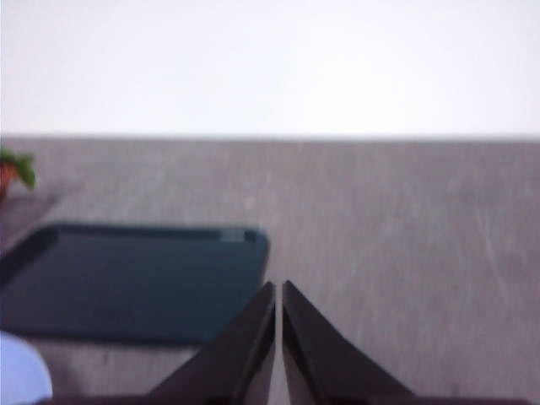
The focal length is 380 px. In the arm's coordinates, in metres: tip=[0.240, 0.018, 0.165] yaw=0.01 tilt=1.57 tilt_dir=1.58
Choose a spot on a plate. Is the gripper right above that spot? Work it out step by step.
Plate: pixel (22, 375)
Going straight down, the gripper lands: below the picture
Offset right in the picture ≈ -0.184 m
Offset up in the picture ≈ 0.097 m
Picture right, in the arm's axes = (cos(yaw), sin(yaw)) = (cos(0.01), sin(0.01)) = (1.000, 0.010)
Picture up, in the arm's axes = (-sin(yaw), cos(yaw)) = (-0.010, 1.000)
Move = offset right · picture right + offset up · picture up = -0.184 · (1.000, 0.010) + 0.097 · (-0.010, 1.000) = (-0.185, 0.095) m
New position = tip + move = (0.240, 0.018) + (-0.185, 0.095) = (0.055, 0.113) m
Distance to move = √((-0.185)² + 0.095²) = 0.208 m
Lined up (within 0.02 m)? 0.208 ≥ 0.02, so no
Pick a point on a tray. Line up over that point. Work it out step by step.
Tray: pixel (127, 283)
Going straight down, the gripper lands: below the picture
Offset right in the picture ≈ -0.147 m
Offset up in the picture ≈ 0.200 m
Picture right, in the arm's axes = (cos(yaw), sin(yaw)) = (cos(0.01), sin(0.01)) = (1.000, 0.010)
Picture up, in the arm's axes = (-sin(yaw), cos(yaw)) = (-0.010, 1.000)
Move = offset right · picture right + offset up · picture up = -0.147 · (1.000, 0.010) + 0.200 · (-0.010, 1.000) = (-0.149, 0.199) m
New position = tip + move = (0.240, 0.018) + (-0.149, 0.199) = (0.091, 0.217) m
Distance to move = √((-0.149)² + 0.199²) = 0.249 m
Lined up to begin with (within 0.02 m)? 0.249 ≥ 0.02, so no
